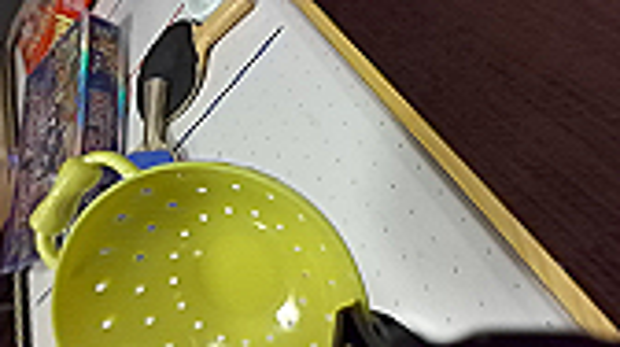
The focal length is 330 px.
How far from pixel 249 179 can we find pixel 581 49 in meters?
1.067

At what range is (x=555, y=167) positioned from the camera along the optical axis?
83.6 centimetres

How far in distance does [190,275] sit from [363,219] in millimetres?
153

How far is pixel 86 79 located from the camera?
514 mm

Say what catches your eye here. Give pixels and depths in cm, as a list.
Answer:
- bowl (197, 263): 16.6 cm

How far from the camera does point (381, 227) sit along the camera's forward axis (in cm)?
26.7

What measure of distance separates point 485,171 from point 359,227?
78.9 cm

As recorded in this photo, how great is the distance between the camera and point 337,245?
128 millimetres

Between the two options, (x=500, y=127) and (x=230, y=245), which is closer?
(x=230, y=245)

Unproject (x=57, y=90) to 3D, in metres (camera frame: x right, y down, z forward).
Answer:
(-0.433, -0.143, 0.571)

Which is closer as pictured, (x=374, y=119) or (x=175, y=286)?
(x=175, y=286)

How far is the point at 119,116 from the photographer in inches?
21.09

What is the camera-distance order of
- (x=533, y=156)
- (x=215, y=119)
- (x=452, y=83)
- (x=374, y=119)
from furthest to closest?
(x=452, y=83) > (x=533, y=156) > (x=215, y=119) > (x=374, y=119)

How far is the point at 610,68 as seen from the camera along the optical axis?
31.93 inches

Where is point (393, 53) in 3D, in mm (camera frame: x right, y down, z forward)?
(292, -419, 1162)

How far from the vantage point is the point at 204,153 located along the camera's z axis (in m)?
0.411

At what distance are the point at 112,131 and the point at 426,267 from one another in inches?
19.64

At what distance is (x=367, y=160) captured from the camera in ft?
0.932
